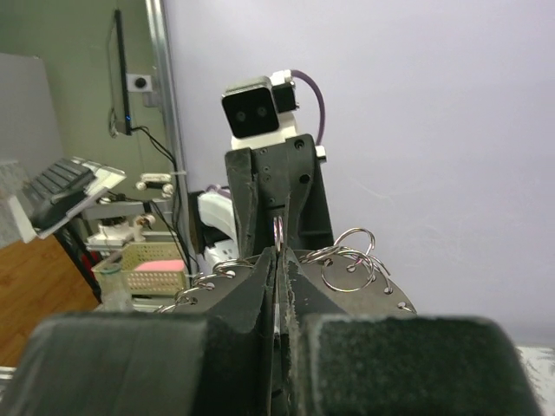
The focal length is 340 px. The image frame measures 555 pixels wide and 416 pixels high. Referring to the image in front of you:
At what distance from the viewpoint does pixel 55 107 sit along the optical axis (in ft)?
8.482

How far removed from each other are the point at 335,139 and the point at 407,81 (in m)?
0.178

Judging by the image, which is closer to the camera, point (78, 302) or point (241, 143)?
point (241, 143)

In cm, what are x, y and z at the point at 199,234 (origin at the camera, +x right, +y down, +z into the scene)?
(-14.6, 4.0, 60.9)

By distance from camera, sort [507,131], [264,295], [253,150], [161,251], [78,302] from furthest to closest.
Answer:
[78,302] > [161,251] > [507,131] > [253,150] > [264,295]

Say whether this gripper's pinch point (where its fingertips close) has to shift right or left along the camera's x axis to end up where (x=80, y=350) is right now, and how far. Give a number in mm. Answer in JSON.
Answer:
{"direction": "left", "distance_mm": 19}

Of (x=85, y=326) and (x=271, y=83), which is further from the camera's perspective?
(x=271, y=83)

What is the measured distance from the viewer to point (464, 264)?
0.751 metres

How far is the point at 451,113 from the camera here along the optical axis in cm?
66.8

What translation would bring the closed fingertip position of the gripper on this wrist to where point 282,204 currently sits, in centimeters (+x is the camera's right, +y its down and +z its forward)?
(0.2, -2.4, 11.3)

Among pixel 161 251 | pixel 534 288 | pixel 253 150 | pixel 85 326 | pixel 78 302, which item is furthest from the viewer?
pixel 78 302

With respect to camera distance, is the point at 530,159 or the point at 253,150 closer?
the point at 253,150

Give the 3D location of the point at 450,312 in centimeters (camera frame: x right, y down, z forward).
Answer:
(39.8, 23.6, 78.9)

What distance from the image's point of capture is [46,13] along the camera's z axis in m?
2.392

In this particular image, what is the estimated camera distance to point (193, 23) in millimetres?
702

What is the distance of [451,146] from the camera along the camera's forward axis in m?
0.686

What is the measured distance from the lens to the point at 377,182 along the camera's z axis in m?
0.733

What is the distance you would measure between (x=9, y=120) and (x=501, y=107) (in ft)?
9.239

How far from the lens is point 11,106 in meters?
2.304

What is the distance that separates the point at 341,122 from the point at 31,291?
2.039 meters

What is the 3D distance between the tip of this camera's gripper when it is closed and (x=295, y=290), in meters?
0.055

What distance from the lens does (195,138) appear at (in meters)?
0.774

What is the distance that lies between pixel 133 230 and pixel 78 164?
2.163 feet

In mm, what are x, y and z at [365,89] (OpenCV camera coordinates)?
(172, -247, 683)

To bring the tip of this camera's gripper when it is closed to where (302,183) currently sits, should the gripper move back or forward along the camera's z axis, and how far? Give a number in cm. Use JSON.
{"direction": "forward", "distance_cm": 9.4}

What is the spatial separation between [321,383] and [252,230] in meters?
0.180

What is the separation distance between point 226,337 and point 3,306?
88.43 inches
